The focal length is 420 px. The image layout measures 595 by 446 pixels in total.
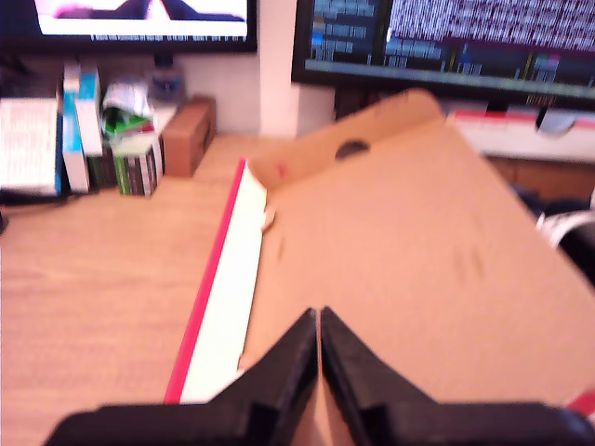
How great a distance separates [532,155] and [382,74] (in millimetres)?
179

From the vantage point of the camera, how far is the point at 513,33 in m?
0.44

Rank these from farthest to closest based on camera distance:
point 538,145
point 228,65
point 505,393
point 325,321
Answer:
point 228,65 > point 538,145 > point 505,393 > point 325,321

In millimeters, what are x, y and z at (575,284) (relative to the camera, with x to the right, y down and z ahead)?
(132, 26, 209)

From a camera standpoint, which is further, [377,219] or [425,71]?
[425,71]

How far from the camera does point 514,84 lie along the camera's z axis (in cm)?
46.2

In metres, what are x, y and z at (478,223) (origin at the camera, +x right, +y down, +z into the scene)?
(0.111, -0.005, 0.275)

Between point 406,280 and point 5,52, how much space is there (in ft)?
1.52

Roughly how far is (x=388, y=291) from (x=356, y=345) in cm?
17.2

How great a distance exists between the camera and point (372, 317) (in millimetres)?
259

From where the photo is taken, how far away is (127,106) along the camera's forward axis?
43.4cm

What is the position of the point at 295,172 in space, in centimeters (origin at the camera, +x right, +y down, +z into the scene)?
(-1.4, -6.5, 45.6)

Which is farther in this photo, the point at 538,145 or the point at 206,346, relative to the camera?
the point at 538,145

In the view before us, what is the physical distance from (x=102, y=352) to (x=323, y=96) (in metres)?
0.43

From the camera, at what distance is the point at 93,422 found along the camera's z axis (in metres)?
0.06

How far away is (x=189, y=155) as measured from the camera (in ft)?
1.57

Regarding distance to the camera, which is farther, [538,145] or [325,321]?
[538,145]

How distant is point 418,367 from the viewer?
0.22 meters

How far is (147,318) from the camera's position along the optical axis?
31.3 centimetres

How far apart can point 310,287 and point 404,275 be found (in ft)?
0.24

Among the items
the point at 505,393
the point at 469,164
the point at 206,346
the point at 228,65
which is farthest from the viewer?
the point at 228,65

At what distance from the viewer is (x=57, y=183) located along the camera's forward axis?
410 millimetres

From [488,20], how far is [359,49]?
0.435 ft
